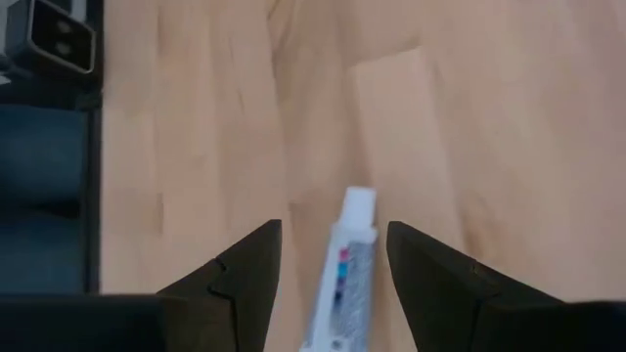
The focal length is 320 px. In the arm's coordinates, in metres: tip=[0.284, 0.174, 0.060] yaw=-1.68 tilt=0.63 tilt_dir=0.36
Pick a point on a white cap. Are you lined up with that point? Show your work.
White cap: at (359, 200)
Spot straight below the gripper: (365, 235)
Offset right in the picture ≈ -0.002 m
Offset up in the picture ≈ 0.018 m
Picture right, in the arm's axes = (cos(yaw), sin(yaw)) = (cos(-1.68), sin(-1.68)) = (-0.109, -0.994)
Picture up, in the arm's axes = (-sin(yaw), cos(yaw)) = (0.994, -0.109)
Move = offset right × picture right + offset up × picture up = -0.002 × (-0.109, -0.994) + 0.018 × (0.994, -0.109) = (0.018, 0.000) m
Target = tip + move = (0.284, 0.174) + (0.018, 0.000) = (0.302, 0.174) m
Distance to move = √(0.018² + 0.000²) = 0.018 m
Lined up (within 0.02 m)? 0.018 < 0.02, so yes
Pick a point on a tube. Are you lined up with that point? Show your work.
Tube: at (337, 330)
Spot straight below the gripper: (365, 235)
Offset right in the picture ≈ -0.016 m
Offset up in the picture ≈ -0.048 m
Picture right, in the arm's axes = (cos(yaw), sin(yaw)) = (cos(-1.68), sin(-1.68)) = (-0.109, -0.994)
Picture up, in the arm's axes = (-sin(yaw), cos(yaw)) = (0.994, -0.109)
Move = offset right × picture right + offset up × picture up = -0.016 × (-0.109, -0.994) + (-0.048) × (0.994, -0.109) = (-0.046, 0.021) m
Target = tip + move = (0.284, 0.174) + (-0.046, 0.021) = (0.238, 0.195) m
Distance to move = √((-0.046)² + 0.021²) = 0.051 m
Lined up (within 0.02 m)? 0.051 ≥ 0.02, so no
